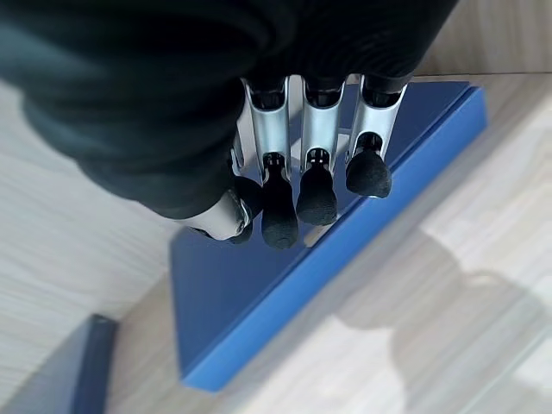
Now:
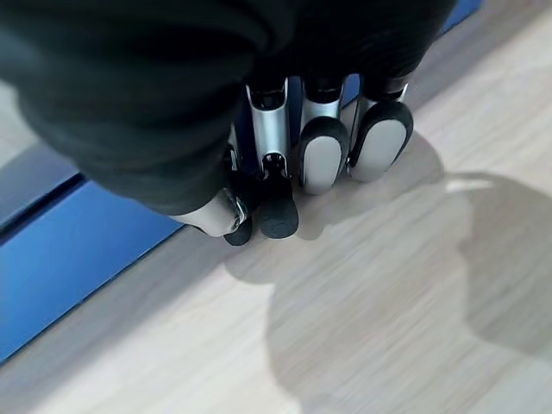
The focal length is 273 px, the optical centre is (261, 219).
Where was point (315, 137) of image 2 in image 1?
moved
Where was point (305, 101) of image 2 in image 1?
on the gripper
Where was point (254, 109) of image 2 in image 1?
on the gripper
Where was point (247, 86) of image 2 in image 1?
on the gripper
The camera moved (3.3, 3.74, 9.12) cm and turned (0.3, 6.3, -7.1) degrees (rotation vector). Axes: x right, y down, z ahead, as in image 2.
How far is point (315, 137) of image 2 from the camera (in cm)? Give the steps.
Same point in image 1: it moved, so can't triangulate
Estimated depth ~ 11.1 cm
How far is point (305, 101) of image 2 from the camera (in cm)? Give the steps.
Same point in image 1: it moves with the camera, so can't triangulate
Estimated depth ~ 11.5 cm
